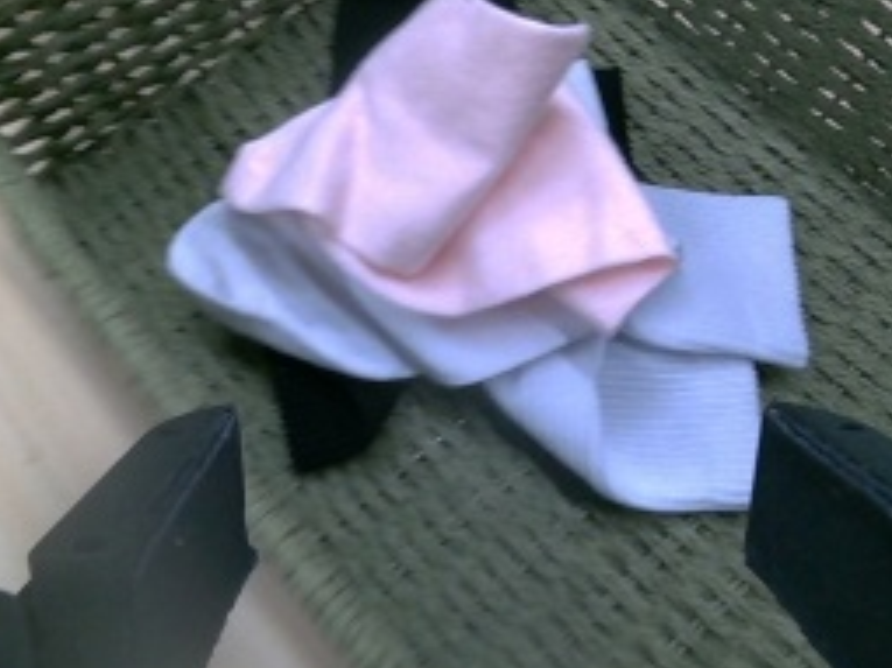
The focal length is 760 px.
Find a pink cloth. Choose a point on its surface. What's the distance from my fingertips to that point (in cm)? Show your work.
Where the fingertips would meet: pixel (489, 449), depth ≈ 11.2 cm
Pink cloth: pixel (452, 169), depth ≈ 22.4 cm
Ahead = object depth - fingertip depth = 22.4 - 11.2 = 11.2 cm
Right of the fingertips ≈ -0.2 cm
Down from the fingertips ≈ -7.6 cm
Total distance = √(ahead² + right² + down²) = √(11.2² + (-0.2)² + (-7.6)²) = 13.5 cm
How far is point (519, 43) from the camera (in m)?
0.196
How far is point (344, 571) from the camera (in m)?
0.254
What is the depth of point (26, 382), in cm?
28.8
